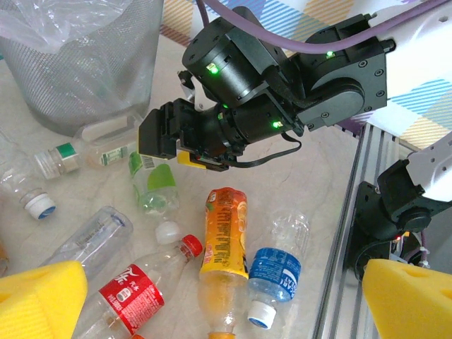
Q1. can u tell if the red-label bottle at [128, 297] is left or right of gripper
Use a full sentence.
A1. With the gripper as reference, the red-label bottle at [128, 297] sits to the left.

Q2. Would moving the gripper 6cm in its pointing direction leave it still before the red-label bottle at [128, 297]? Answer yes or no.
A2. Yes

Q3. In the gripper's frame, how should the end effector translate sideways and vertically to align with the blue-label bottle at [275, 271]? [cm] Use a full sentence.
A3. Aligning the claw with the blue-label bottle at [275, 271] in the gripper's frame takes 6.6cm right and 19.2cm down.

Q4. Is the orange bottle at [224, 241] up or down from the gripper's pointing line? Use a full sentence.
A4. In the gripper's own frame, the vertical direction toward the orange bottle at [224, 241] is down.

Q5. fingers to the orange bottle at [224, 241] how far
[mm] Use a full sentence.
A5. The separation between the fingertips and the orange bottle at [224, 241] measures 267mm.

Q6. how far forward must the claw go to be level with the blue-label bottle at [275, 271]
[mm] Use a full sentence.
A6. Depth-wise, along the approach, the blue-label bottle at [275, 271] lies in front of the fingers by 186mm.

